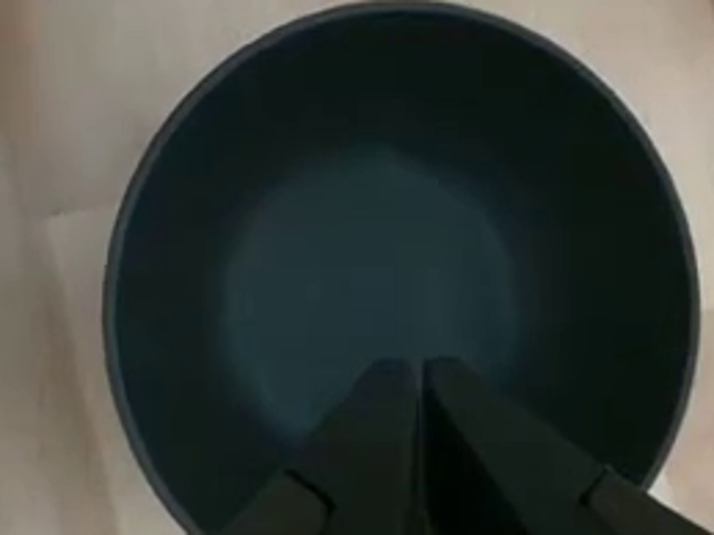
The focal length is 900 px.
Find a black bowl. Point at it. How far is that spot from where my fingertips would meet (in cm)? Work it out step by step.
Where the fingertips would meet: at (429, 391), depth: about 10.9 cm
Black bowl: at (401, 202), depth: about 27.1 cm
Forward = object depth - fingertip depth = 27.1 - 10.9 = 16.2 cm
Right of the fingertips: about 0.7 cm
Down from the fingertips: about -3.0 cm
Straight-line distance = sqrt(forward^2 + right^2 + down^2) = sqrt(16.2^2 + 0.7^2 + (-3.0)^2) = 16.5 cm
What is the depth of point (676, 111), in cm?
32.2
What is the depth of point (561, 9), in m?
0.313
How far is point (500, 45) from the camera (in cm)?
23.0
